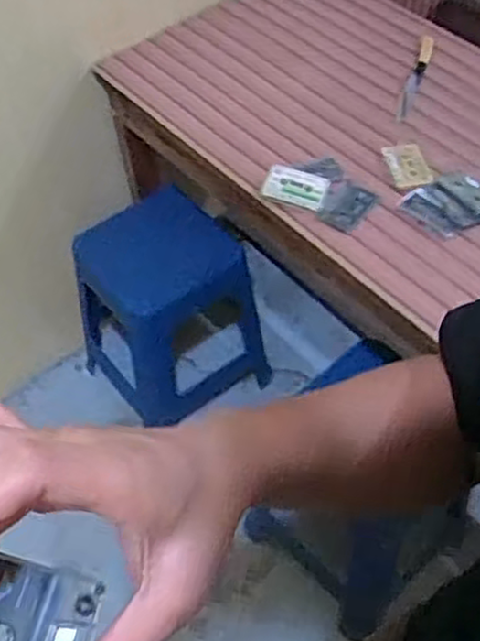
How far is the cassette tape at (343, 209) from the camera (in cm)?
115.6
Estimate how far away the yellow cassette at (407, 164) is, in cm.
120.3
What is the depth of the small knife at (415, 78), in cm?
134.5
